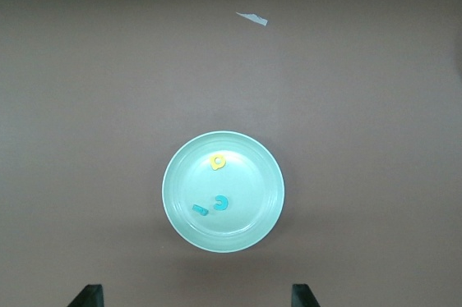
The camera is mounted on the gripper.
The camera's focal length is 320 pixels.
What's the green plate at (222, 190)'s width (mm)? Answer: Roughly 197 mm
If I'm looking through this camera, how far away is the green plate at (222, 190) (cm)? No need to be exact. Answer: Roughly 53 cm
